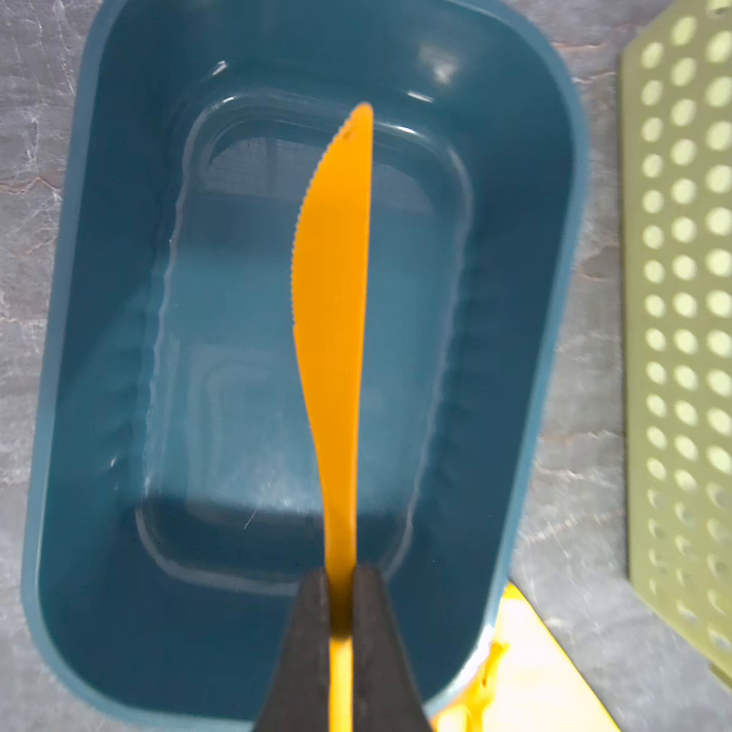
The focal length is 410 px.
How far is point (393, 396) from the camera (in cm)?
20.3
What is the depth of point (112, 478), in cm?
17.2
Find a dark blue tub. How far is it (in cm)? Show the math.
Location: (93, 380)
Opposite edges: (47, 330), (546, 392)
Size in the image = √((546 - 47)² + (392 - 330)²) = 503 px
Actual size ≈ 16.4 cm
Depth = focal length × actual size / size in the image = 410 × 16.4 / 503 = 13.4 cm
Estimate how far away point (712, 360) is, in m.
0.166
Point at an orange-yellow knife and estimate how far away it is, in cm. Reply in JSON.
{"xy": [335, 316], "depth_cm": 8.1}
